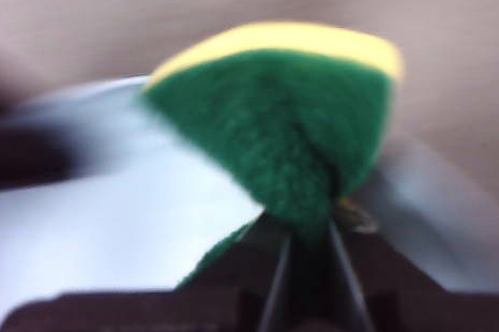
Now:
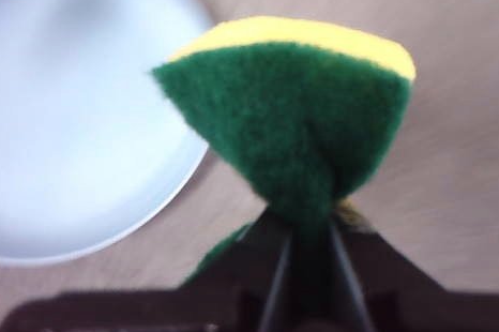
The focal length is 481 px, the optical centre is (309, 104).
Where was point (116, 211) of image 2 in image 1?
hidden
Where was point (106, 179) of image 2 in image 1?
hidden
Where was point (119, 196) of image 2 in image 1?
hidden
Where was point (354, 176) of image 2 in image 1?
on the gripper
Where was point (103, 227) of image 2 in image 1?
hidden
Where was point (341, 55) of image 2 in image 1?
moved
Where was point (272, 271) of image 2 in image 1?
on the gripper
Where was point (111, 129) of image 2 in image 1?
hidden
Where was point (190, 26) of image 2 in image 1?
hidden
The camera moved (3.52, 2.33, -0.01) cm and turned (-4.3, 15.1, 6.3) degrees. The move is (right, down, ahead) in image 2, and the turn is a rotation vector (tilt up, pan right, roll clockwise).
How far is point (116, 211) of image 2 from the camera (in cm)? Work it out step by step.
Match in image 1: hidden, so can't triangulate
Depth by eye ≈ 29.1 cm
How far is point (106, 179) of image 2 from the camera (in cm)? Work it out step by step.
Match in image 1: hidden, so can't triangulate
Depth by eye ≈ 29.8 cm
